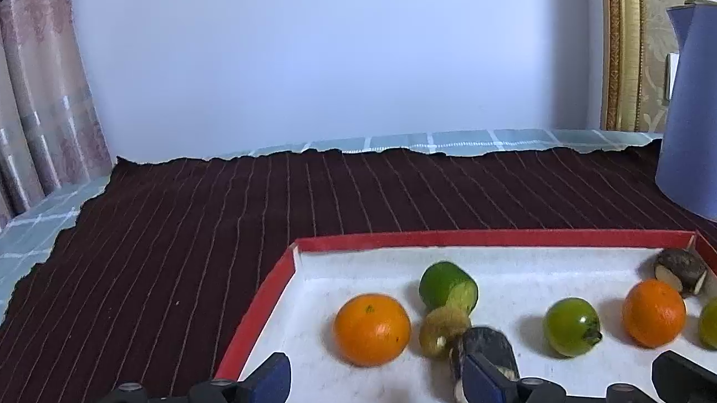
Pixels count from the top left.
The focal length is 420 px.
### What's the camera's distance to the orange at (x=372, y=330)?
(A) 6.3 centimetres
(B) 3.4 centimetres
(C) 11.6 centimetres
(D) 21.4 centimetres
D

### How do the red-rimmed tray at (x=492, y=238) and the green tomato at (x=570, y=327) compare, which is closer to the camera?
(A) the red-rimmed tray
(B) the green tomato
B

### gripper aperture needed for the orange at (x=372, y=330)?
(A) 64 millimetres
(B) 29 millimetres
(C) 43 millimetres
C

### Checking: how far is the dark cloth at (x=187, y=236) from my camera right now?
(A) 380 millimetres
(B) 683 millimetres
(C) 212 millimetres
A

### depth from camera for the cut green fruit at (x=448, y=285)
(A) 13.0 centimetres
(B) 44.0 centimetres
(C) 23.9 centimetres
C

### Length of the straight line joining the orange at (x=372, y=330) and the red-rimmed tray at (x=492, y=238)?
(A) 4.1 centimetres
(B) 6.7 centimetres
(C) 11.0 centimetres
C

